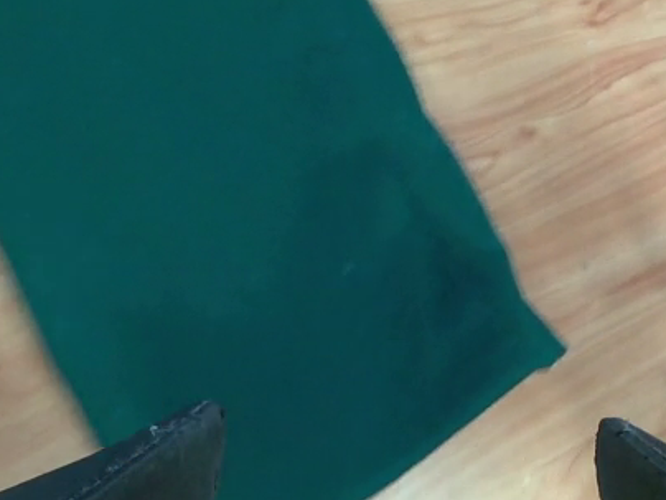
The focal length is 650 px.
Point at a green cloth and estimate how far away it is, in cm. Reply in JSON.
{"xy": [231, 210], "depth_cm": 27.2}
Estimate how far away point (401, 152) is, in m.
0.296
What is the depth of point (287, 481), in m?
0.254
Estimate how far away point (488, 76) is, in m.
0.385
